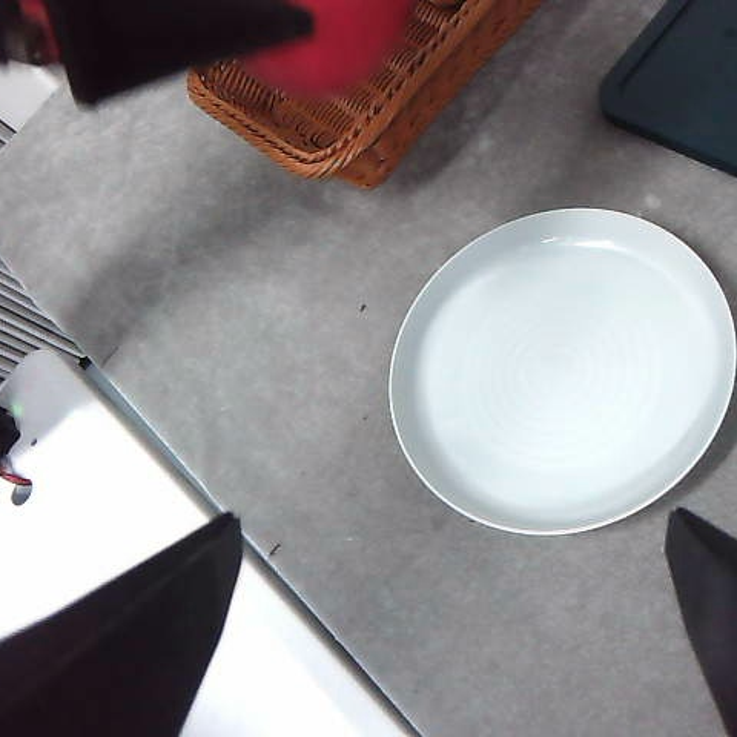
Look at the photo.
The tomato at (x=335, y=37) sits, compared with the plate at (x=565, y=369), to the left in the photo.
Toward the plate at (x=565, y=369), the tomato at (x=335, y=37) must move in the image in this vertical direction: down.
